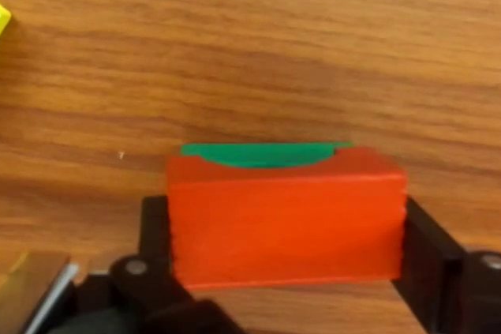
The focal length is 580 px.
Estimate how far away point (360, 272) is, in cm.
15.1
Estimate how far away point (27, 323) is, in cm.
10.1
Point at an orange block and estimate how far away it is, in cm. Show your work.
Pixel: (300, 224)
Edge pixels: (171, 222), (405, 212)
Apparent size = √((405 - 171)² + (222 - 212)²) = 234 px
Actual size ≈ 6.0 cm
Depth = focal length · actual size / apparent size = 580 · 6.0 / 234 = 14.9 cm
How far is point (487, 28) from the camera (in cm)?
19.1
